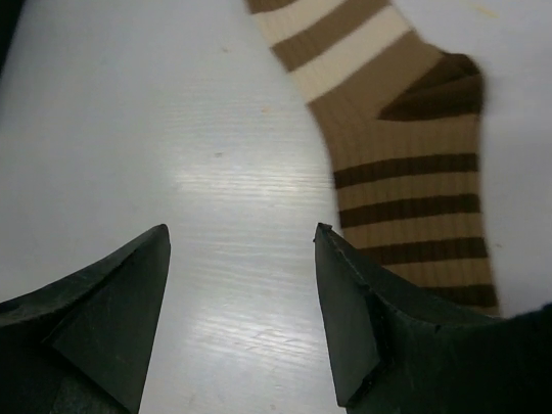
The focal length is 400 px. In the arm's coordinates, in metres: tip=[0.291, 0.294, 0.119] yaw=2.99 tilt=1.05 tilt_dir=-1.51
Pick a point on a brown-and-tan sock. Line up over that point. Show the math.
Brown-and-tan sock: pixel (395, 102)
Spot straight below the gripper: (308, 241)
Gap right in the image ≈ 0.055 m
Gap up in the image ≈ 0.080 m
Image right, in the arm's axes = (cos(yaw), sin(yaw)) = (cos(2.99), sin(2.99)) = (-0.989, 0.151)
Image up, in the arm's axes = (-sin(yaw), cos(yaw)) = (-0.151, -0.989)
Move = gap right · image right + gap up · image up = 0.055 · (-0.989, 0.151) + 0.080 · (-0.151, -0.989) = (-0.066, -0.071) m
New position = tip + move = (0.291, 0.294) + (-0.066, -0.071) = (0.225, 0.223) m
Length of the move = √((-0.066)² + (-0.071)²) = 0.097 m
Lined up before the move (within 0.02 m)? 0.097 ≥ 0.02, so no
